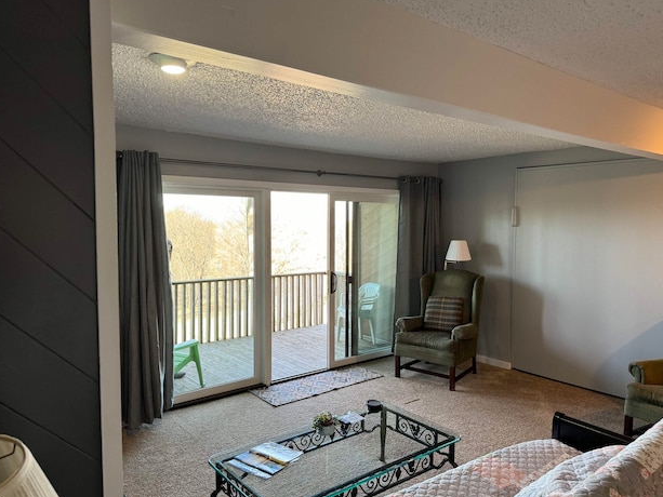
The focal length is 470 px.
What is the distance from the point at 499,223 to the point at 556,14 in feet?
12.1

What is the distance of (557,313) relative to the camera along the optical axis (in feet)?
15.2

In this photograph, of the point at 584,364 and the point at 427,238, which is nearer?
the point at 584,364

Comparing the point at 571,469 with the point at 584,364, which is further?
the point at 584,364

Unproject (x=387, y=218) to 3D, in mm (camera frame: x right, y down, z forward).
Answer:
(662, -349, 5480)

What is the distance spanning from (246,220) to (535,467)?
312 centimetres

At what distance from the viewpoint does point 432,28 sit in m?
1.70

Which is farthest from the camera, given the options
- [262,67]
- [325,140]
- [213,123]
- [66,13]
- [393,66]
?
[325,140]

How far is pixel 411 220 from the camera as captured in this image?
544 centimetres

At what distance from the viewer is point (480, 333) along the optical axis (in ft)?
17.5

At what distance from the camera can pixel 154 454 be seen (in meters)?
3.16

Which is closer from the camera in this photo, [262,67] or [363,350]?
[262,67]

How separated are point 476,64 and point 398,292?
12.3 ft

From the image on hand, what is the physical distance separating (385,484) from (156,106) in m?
2.64

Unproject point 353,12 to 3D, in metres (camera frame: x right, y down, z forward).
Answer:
(0.07, -0.75, 1.48)

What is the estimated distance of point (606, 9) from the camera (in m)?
1.59

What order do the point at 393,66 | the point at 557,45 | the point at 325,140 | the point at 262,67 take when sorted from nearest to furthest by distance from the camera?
the point at 262,67 < the point at 393,66 < the point at 557,45 < the point at 325,140

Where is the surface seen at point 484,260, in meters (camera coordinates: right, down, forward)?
(1.74, 0.14, 5.30)

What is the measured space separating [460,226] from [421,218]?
1.62 ft

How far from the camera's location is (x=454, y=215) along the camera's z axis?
559 centimetres

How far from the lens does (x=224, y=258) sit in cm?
424

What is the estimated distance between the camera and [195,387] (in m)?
4.13

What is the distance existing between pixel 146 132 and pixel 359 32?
8.71 feet
